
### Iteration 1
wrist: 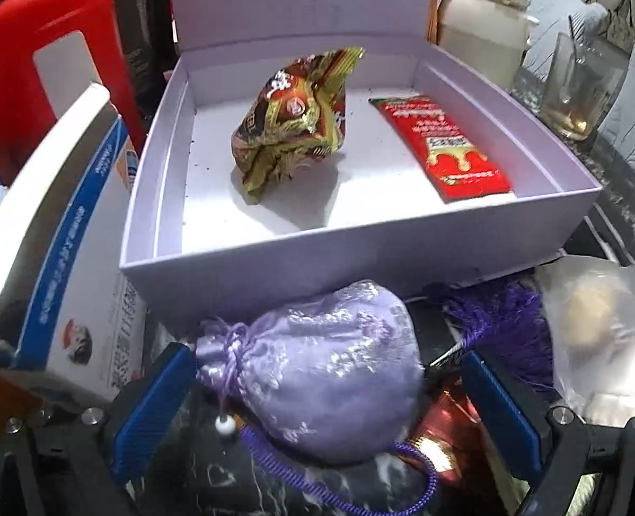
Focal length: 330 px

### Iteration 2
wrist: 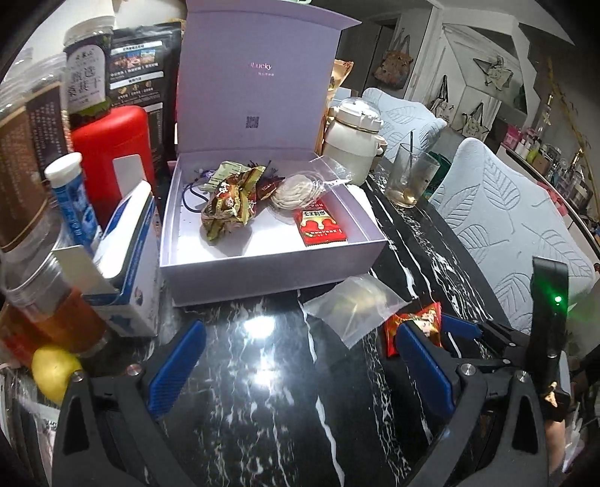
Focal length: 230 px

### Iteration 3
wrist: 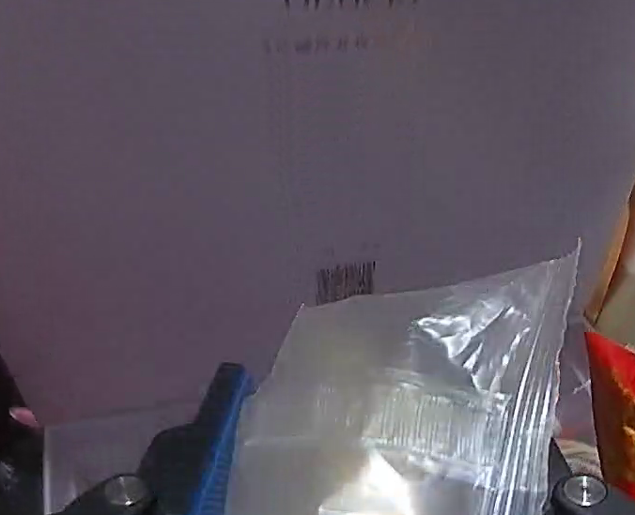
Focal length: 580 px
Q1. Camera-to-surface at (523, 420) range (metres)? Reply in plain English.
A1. Its depth is about 0.083 meters.

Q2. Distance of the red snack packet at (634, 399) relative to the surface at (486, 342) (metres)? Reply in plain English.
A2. approx 0.038 meters

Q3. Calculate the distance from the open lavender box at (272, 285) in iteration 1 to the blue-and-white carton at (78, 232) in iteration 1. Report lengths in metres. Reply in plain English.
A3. Around 0.071 meters, point to point.

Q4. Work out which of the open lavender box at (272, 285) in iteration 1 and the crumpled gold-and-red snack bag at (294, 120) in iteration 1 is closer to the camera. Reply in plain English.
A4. The open lavender box is nearer.

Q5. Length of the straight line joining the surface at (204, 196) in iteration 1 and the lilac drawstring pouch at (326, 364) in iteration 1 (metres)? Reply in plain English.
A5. Around 0.132 meters.

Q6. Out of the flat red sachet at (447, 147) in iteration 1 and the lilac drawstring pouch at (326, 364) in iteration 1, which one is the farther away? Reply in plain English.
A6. The flat red sachet is more distant.

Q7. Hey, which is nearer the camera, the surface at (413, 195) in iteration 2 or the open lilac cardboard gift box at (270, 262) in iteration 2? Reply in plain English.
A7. The open lilac cardboard gift box at (270, 262) in iteration 2, it seems.

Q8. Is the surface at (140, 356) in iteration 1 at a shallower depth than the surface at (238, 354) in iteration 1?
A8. No.

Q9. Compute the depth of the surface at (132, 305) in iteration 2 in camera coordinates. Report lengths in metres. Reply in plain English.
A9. 0.132 meters from the camera.

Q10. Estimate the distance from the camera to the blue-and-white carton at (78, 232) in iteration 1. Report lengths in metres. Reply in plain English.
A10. That's 0.088 meters.

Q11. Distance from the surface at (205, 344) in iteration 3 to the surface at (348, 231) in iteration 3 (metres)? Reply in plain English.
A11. Close to 0.057 meters.

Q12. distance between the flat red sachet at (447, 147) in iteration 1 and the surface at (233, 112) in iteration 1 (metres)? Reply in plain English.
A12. That's roughly 0.170 meters.

